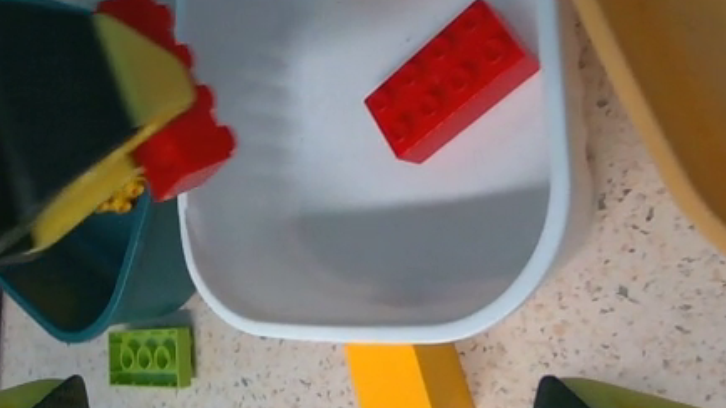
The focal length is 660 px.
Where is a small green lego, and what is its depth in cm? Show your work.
Position in the image: (154, 358)
Opposite edges: (150, 330), (150, 385)
Size in pixels = 385 - 330 = 55 px
Actual size ≈ 3.1 cm
Distance from the camera = focal length * actual size / size in pixels = 660 * 3.1 / 55 = 37.2 cm
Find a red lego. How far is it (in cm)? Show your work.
Position in the image: (474, 62)
Opposite edges: (385, 134), (509, 34)
Size in pixels = sqrt((509 - 385)^2 + (134 - 34)^2) = 159 px
Actual size ≈ 6.1 cm
Distance from the camera = focal length * actual size / size in pixels = 660 * 6.1 / 159 = 25.3 cm
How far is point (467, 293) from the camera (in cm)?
25.5
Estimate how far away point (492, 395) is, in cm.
25.2
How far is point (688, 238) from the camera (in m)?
0.215
